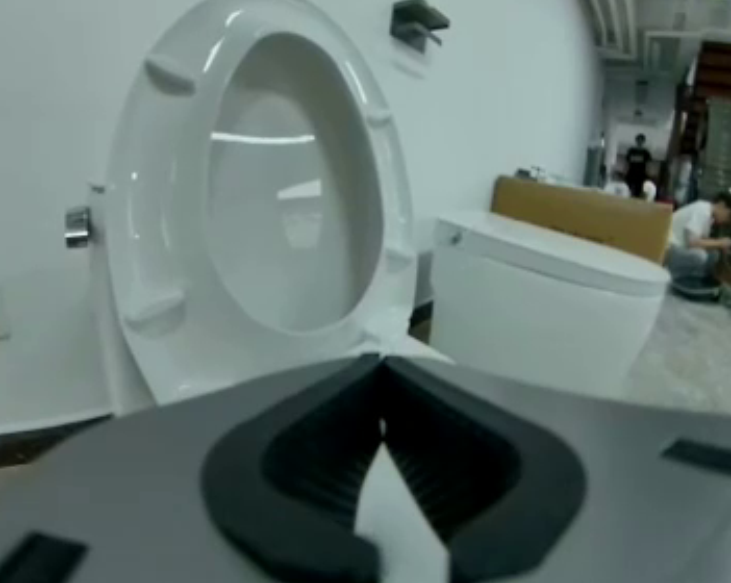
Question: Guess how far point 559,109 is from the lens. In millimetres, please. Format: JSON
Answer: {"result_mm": 1833}

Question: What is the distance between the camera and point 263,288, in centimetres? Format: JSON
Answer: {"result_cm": 32.9}

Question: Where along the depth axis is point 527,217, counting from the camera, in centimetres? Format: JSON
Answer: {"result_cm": 132.1}

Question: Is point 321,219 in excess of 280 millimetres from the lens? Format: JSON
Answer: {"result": true}

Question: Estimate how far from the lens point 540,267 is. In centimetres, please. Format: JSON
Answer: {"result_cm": 72.4}

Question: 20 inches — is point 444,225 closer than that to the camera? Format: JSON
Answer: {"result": false}

